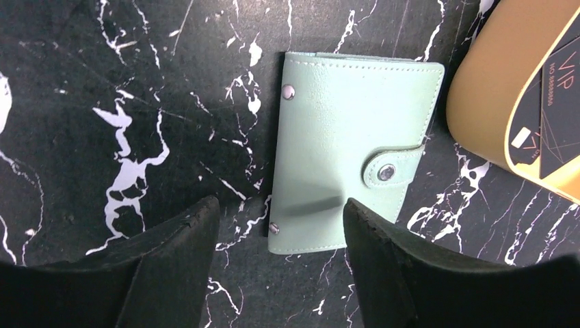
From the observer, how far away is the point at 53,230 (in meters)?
0.130

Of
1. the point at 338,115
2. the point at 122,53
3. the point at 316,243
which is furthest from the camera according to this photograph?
the point at 316,243

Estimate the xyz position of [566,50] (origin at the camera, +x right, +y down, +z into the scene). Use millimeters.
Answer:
(137, -57, 143)

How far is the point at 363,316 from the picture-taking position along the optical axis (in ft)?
0.365

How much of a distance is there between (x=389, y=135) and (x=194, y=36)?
99mm

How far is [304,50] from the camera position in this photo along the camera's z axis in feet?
0.429

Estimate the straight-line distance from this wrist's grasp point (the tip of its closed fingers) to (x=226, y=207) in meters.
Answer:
0.028

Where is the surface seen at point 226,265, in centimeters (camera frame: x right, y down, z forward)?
(-3.4, 5.7, 17.2)

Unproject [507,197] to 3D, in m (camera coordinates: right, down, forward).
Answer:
(0.181, 0.025, 0.237)

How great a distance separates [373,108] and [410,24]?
4.7 cm

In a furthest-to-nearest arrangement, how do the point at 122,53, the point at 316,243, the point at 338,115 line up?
1. the point at 316,243
2. the point at 338,115
3. the point at 122,53

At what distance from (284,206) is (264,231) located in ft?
0.092

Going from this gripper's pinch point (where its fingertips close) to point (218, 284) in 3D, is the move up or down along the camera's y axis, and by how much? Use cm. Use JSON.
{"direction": "down", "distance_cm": 5.3}

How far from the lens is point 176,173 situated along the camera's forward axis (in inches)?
5.38

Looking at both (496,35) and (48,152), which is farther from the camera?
(496,35)

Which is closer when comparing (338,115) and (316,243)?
(338,115)

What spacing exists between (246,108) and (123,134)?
0.173ft

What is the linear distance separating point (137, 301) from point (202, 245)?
0.052 meters

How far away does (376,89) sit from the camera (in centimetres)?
13.1

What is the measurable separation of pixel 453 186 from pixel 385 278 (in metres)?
0.152

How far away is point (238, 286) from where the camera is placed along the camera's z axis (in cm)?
18.2

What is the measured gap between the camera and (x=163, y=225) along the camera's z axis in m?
0.103

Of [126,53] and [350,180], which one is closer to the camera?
[126,53]

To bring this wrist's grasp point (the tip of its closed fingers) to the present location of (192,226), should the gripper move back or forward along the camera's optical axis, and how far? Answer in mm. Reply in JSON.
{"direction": "back", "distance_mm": 44}

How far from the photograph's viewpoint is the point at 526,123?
159 mm

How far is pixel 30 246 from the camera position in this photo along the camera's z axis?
130mm

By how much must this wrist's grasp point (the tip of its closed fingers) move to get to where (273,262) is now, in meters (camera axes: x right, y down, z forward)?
(-0.004, 0.042, 0.033)
